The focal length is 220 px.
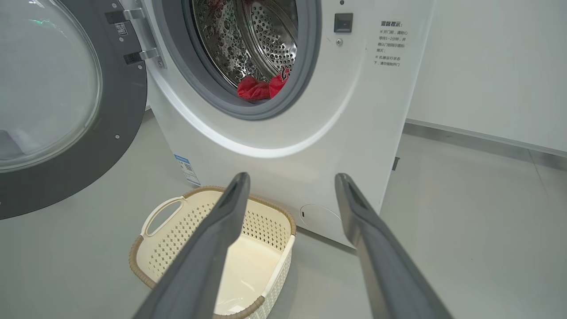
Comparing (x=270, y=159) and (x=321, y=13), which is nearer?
(x=321, y=13)

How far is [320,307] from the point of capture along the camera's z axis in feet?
1.445

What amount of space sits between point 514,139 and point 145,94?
3.642 feet

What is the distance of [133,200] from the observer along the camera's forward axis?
732mm

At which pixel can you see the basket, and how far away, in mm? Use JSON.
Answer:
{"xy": [133, 261], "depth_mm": 375}

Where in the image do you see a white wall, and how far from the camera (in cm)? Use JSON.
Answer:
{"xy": [487, 66], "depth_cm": 63.0}

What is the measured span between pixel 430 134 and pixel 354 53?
0.837m

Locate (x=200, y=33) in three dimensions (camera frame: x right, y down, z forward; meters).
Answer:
(-0.189, -0.322, 0.477)

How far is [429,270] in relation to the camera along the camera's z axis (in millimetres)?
476

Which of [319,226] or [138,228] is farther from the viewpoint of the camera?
[138,228]

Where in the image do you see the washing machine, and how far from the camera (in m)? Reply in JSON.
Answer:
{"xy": [354, 110], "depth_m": 0.306}

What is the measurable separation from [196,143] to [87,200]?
547 mm

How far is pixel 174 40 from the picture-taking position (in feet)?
1.395

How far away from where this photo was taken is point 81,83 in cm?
35.5

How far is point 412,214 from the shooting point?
0.602m

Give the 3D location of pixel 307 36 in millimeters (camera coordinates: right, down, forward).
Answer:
(32, -192, 293)

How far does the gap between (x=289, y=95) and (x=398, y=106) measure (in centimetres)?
16.8

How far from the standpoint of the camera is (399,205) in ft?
2.073

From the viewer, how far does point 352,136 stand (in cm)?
33.1

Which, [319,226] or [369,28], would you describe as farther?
[319,226]
